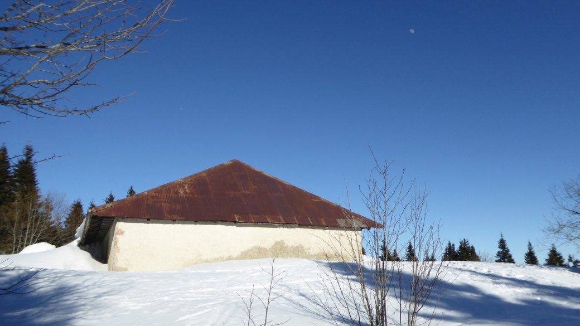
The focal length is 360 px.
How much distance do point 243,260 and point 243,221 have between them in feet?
5.02

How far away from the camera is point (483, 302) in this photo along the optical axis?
8.77 meters

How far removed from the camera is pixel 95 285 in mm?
9305

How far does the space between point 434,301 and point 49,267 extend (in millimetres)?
14165

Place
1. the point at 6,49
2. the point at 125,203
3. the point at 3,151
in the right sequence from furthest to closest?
1. the point at 125,203
2. the point at 3,151
3. the point at 6,49

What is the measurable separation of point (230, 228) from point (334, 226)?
456cm

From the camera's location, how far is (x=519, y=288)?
32.6 feet

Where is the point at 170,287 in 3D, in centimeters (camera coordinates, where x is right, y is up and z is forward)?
(-327, -340, 974)

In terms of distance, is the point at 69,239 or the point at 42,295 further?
the point at 69,239

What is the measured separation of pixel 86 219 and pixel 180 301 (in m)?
8.30

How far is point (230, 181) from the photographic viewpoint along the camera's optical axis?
1744cm

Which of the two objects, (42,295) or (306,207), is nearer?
(42,295)

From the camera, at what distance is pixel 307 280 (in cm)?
1104

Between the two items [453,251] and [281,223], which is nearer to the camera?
[453,251]

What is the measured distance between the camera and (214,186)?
16531mm

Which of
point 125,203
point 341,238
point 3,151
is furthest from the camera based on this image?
point 341,238

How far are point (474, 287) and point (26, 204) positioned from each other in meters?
35.6

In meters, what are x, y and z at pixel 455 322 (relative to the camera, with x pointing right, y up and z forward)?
(3.33, -3.21, 7.16)

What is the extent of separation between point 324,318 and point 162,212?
8.65 meters

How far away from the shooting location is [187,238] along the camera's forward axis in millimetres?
13758

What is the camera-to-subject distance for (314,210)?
16719 mm

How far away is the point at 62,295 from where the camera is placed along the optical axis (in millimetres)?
8172

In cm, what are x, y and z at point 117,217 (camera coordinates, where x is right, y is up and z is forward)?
(-624, -198, 1289)
